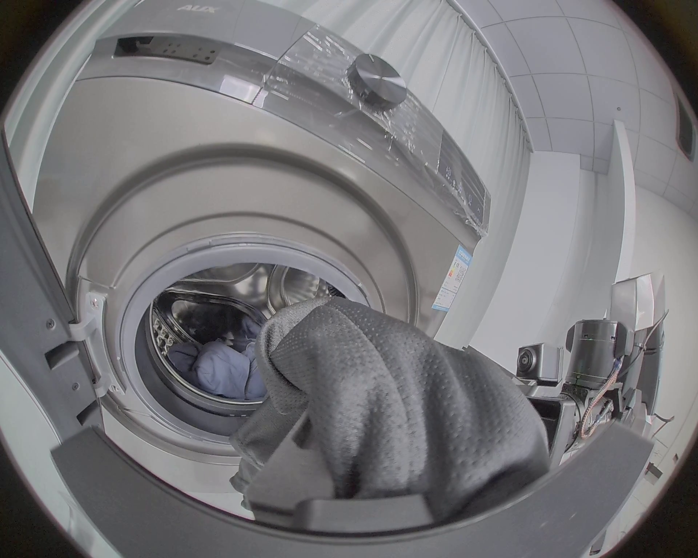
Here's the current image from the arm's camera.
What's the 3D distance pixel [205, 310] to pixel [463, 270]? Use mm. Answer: About 619 mm
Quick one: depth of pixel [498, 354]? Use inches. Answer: About 68.3 in
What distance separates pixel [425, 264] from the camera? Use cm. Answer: About 24.3 cm
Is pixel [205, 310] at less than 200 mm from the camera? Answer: No
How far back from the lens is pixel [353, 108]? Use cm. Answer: About 12.5 cm
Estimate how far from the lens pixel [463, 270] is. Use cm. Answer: About 30.2 cm
